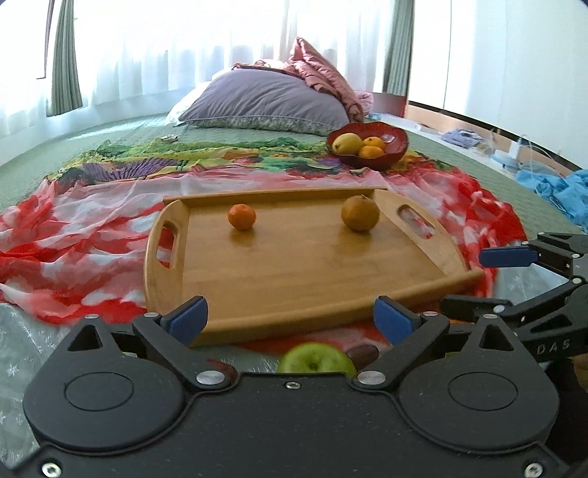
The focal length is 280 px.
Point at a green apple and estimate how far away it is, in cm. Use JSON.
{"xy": [316, 359], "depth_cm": 15.8}
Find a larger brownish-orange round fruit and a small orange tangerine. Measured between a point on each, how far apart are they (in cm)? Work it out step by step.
Larger brownish-orange round fruit: pixel (359, 213), depth ≈ 34.2 cm
Small orange tangerine: pixel (241, 216), depth ≈ 33.3 cm
Gap across the image ≈ 14.7 cm
Depth gap = 34.2 - 33.3 = 0.9 cm
Total distance = √(gap across the image² + depth gap²) = √(14.7² + 0.9²) = 14.7 cm
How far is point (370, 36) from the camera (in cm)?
144.7
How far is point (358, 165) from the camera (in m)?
0.605
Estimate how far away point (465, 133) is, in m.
1.043
